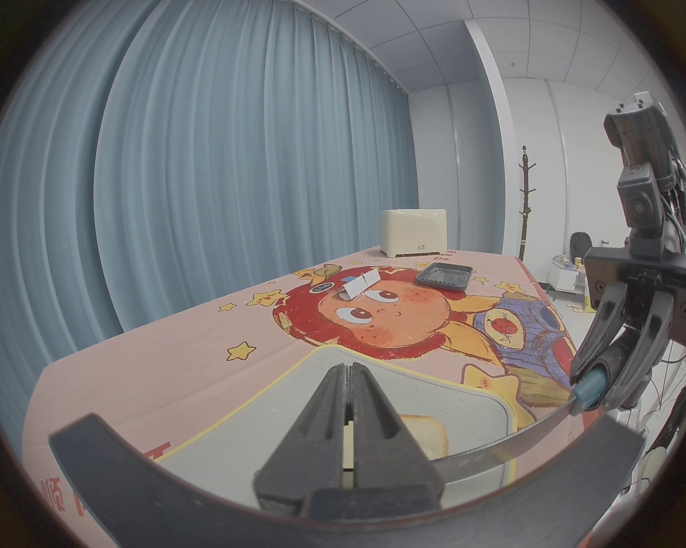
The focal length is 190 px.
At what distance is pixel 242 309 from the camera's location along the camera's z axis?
1.015 ft

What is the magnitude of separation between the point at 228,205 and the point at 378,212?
1.361m

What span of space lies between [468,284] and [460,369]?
0.223m

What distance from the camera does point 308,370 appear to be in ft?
0.547

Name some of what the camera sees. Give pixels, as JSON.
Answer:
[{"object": "dark coat stand", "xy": [526, 193]}, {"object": "dark chair", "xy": [580, 245]}, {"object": "white wall", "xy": [572, 157]}]

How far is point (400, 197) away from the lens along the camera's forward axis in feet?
6.889

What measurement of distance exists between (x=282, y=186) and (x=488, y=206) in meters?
2.525

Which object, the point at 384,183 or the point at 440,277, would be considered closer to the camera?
the point at 440,277

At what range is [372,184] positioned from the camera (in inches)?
64.32

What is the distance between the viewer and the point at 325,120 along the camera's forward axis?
108.2 cm

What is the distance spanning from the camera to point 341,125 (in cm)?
121.0

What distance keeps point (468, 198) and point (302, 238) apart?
236.4 centimetres

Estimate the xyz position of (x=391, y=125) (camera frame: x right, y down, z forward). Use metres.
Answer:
(0.570, -1.761, 1.802)

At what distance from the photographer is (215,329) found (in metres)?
0.241

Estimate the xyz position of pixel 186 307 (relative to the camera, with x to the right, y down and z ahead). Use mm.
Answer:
(-704, 149, 671)

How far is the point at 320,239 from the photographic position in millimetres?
1259

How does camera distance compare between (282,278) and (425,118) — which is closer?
(282,278)
